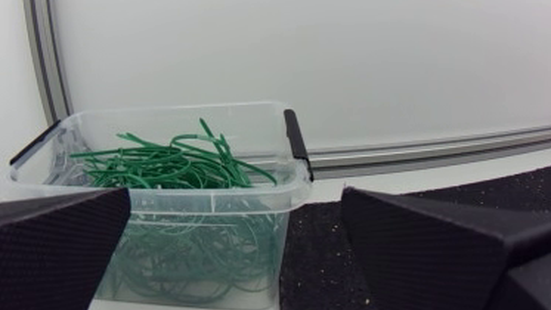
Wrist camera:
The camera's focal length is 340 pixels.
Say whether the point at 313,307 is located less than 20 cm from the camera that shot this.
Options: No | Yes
No
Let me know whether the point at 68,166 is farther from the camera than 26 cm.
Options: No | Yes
Yes
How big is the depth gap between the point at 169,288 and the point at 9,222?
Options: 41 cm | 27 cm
27 cm
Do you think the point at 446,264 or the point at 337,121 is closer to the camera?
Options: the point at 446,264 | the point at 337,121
the point at 446,264
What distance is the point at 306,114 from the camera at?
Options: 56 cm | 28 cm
56 cm
